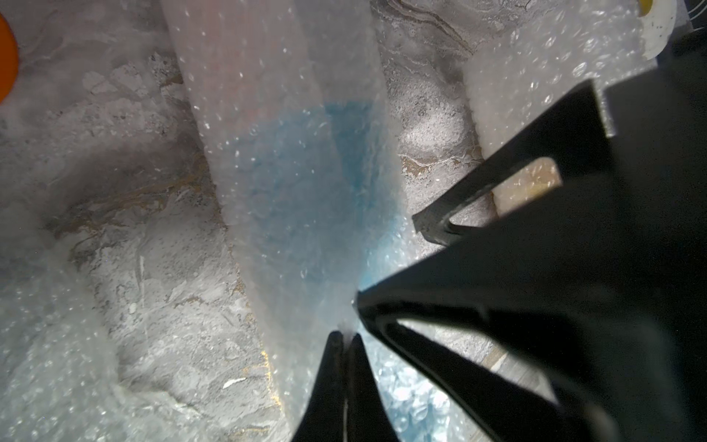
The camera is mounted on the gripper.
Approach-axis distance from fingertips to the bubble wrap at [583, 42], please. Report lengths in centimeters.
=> 9.3 cm
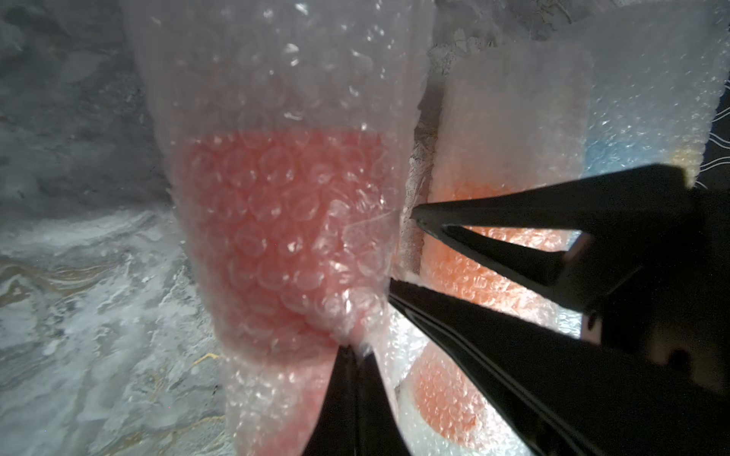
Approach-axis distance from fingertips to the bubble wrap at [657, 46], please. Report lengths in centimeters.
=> 14.5 cm
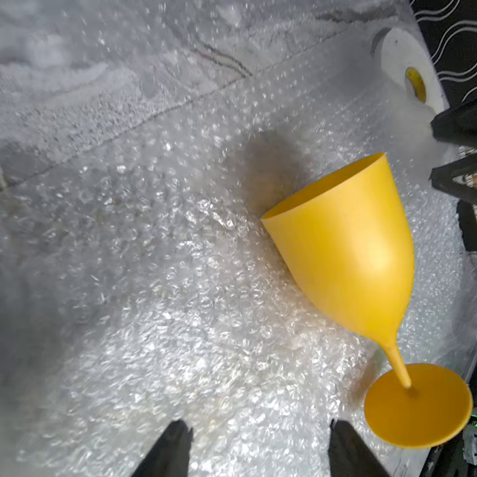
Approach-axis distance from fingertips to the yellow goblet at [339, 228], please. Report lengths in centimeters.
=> 9.8 cm
